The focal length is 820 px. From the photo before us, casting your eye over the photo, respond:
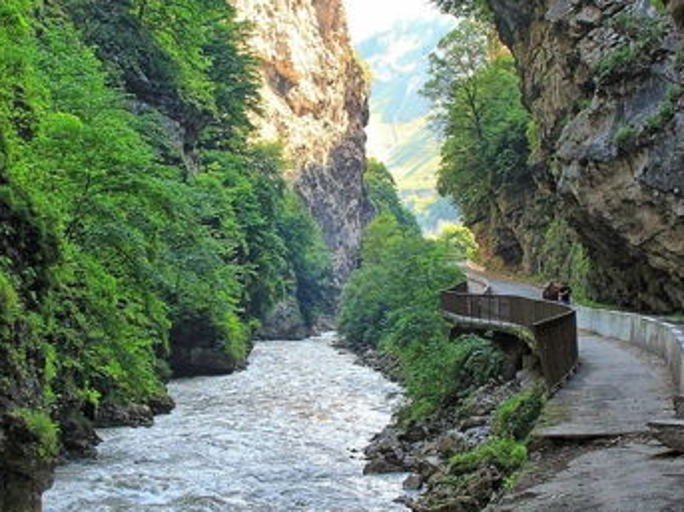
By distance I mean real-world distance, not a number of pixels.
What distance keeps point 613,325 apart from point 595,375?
1100 centimetres

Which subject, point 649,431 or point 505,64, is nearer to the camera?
point 649,431

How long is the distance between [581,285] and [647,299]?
875cm

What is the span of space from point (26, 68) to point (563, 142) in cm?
2437

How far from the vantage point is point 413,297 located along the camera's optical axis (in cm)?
3411

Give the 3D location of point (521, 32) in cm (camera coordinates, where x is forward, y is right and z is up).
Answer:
(4066, 886, 1103)

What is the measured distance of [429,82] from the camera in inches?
2326

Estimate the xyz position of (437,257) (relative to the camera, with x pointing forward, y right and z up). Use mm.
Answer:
(35226, 4102, -87)

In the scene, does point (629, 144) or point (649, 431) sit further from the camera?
point (629, 144)

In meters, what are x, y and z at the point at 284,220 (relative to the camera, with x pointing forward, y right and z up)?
(67.75, -4.79, 2.97)

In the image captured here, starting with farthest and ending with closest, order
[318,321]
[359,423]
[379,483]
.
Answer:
[318,321] → [359,423] → [379,483]

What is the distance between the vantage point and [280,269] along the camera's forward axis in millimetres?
63805

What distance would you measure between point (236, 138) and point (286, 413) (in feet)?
84.5

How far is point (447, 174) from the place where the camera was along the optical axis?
58697 millimetres

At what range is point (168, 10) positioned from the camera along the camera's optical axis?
37985 mm

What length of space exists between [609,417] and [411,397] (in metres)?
15.1

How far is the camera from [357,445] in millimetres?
21144

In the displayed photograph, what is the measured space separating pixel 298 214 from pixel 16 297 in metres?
59.5

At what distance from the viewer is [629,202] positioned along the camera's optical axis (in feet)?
102

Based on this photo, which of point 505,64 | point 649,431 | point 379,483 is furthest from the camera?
point 505,64

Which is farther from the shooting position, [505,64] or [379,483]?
[505,64]

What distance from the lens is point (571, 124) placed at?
34.3 meters

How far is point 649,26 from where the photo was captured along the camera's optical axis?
3117 centimetres
